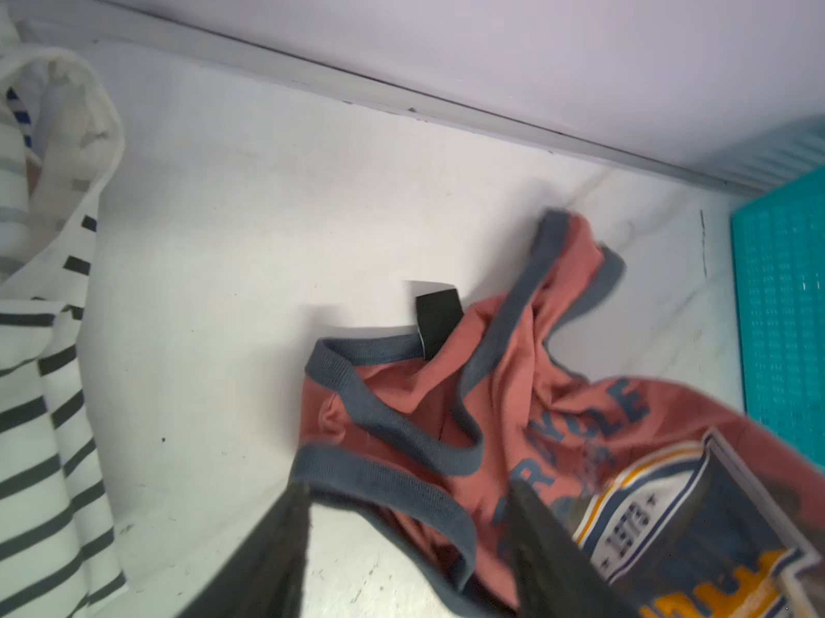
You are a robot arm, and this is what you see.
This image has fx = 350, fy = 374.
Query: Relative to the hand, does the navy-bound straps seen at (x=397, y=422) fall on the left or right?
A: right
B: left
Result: B
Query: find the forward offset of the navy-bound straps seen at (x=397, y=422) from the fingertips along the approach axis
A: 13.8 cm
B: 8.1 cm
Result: B
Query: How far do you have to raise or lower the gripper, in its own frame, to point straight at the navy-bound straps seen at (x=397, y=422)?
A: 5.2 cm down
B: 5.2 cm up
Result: A
